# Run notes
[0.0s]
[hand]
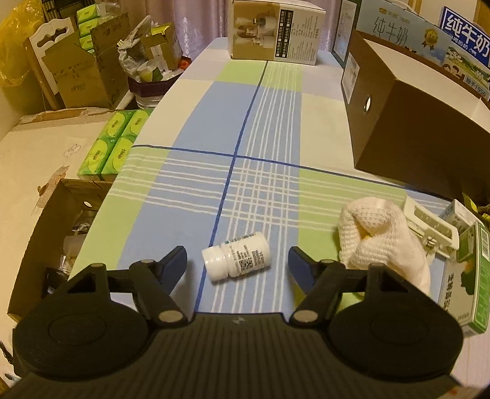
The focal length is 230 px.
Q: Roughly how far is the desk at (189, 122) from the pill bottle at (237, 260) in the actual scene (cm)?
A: about 20.1cm
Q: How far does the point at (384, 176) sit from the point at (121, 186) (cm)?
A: about 30.2cm
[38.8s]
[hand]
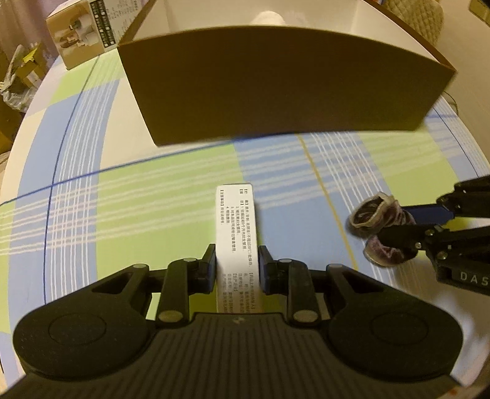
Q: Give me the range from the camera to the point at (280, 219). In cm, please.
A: about 19.5cm
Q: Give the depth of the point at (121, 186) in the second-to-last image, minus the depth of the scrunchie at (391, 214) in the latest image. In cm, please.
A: 6.4cm
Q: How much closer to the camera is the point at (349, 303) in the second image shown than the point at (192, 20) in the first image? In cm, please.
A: 98.5cm
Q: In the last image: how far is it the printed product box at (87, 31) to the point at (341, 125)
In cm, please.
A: about 44.7cm
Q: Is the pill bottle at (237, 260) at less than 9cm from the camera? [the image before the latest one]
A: no
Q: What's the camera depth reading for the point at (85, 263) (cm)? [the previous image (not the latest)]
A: about 16.6cm
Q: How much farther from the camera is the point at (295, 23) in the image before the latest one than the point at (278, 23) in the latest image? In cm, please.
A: 8.2cm
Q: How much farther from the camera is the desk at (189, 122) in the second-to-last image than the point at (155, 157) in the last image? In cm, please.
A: 6.4cm
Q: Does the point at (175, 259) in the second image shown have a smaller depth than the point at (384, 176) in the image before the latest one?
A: yes
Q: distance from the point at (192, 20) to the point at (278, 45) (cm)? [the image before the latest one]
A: about 107.5cm
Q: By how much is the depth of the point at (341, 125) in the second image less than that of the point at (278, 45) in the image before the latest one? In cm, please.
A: 15.3cm
